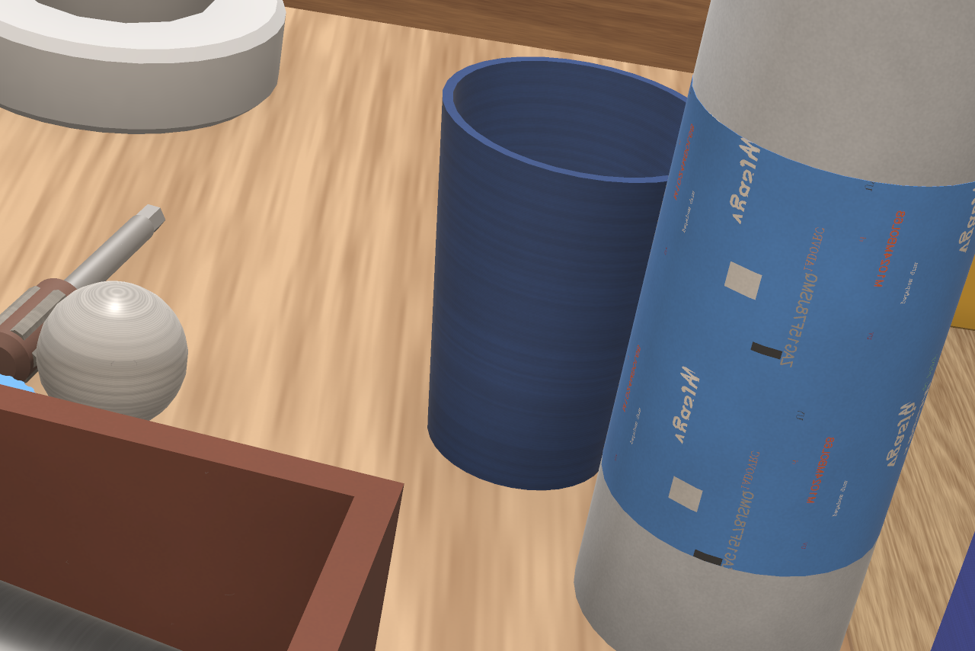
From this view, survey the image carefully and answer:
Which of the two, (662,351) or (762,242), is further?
(662,351)

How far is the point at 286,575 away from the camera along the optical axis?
1.371 ft

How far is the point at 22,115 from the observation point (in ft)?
2.307

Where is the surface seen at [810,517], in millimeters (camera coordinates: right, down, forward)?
(79, 47, 456)

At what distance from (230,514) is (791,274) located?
138 millimetres

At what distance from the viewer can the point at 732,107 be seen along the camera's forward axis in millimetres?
418

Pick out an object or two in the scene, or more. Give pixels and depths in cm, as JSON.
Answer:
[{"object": "cup", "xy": [541, 260], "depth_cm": 50.0}, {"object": "ball", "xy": [113, 350], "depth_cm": 51.3}]

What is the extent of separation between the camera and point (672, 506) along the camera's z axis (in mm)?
463

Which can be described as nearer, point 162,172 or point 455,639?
point 455,639

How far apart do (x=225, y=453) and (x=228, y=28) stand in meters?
0.344

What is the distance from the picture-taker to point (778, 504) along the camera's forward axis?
1.483 feet

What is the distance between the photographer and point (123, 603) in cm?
43.0

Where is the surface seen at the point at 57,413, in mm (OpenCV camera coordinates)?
(-96, 20, 412)

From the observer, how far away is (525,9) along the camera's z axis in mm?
1400

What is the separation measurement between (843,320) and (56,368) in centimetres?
22.1

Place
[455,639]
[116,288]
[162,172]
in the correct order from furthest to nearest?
[162,172]
[116,288]
[455,639]

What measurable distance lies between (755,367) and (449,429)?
137mm

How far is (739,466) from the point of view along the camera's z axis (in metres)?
0.449
